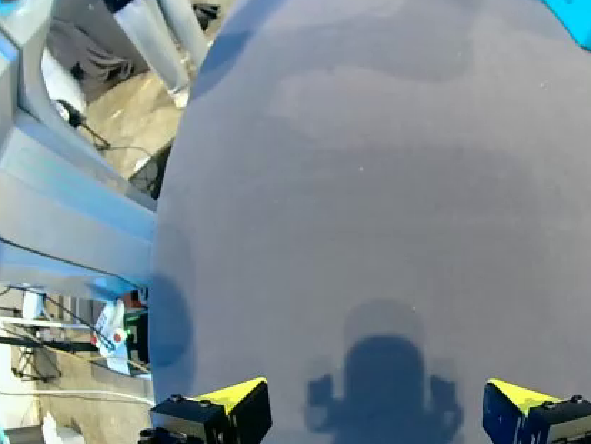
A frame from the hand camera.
Q1. Distance of the spot at pixel (146, 326) from the lens? In cm, please.
A1. The spot at pixel (146, 326) sits about 82.9 cm away.

Q2. Tell me if the spot at pixel (367, 166) is nearer to the camera than 50 cm. True or false?
A2. true

Q3. What's the camera's distance to the spot at pixel (513, 420)? In cm, please.
A3. Estimated at 5.8 cm.

Q4. Camera-to-spot at pixel (423, 52) range? In cm, please.
A4. That's 33.2 cm.

